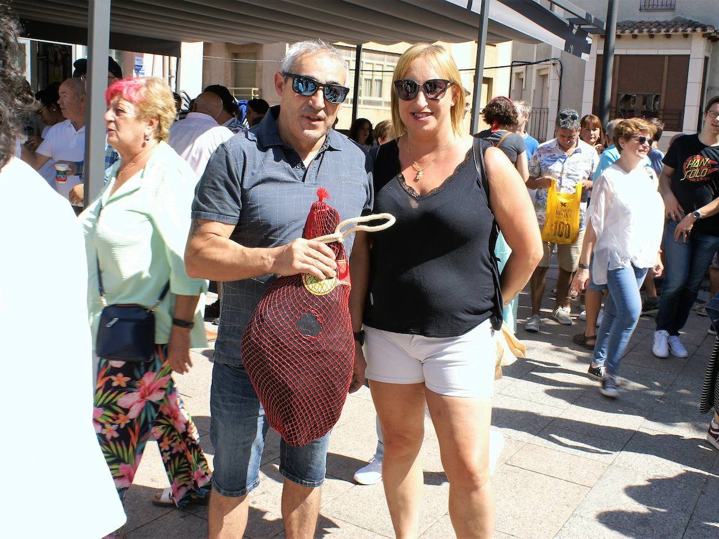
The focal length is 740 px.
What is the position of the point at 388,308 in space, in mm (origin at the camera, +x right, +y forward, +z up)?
(105, 2665, -139)

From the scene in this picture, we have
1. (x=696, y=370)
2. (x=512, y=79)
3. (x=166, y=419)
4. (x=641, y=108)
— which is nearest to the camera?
(x=166, y=419)

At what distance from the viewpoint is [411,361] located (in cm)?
271

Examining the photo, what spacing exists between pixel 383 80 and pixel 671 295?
2816 centimetres

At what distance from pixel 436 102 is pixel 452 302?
704 mm

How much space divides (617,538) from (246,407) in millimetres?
1870

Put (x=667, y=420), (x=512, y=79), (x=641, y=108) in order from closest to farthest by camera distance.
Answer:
(x=667, y=420) < (x=641, y=108) < (x=512, y=79)

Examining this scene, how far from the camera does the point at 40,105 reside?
1437 mm

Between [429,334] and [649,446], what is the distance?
2.45m

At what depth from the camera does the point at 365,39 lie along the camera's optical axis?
1056cm

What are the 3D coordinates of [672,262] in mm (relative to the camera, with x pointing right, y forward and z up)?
(2599, 6190, 58)

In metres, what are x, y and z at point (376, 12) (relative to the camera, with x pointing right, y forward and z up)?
(0.19, 8.39, 2.90)

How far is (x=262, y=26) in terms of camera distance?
958 centimetres

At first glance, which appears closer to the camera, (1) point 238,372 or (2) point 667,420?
(1) point 238,372

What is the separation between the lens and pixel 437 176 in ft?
8.67

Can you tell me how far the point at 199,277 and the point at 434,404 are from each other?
934 mm

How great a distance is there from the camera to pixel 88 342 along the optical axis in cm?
128

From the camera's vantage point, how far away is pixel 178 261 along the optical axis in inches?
111

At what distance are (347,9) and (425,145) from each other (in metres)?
5.86

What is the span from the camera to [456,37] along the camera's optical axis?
10139 millimetres

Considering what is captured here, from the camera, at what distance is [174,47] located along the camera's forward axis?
12.7m

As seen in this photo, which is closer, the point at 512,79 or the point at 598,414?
the point at 598,414
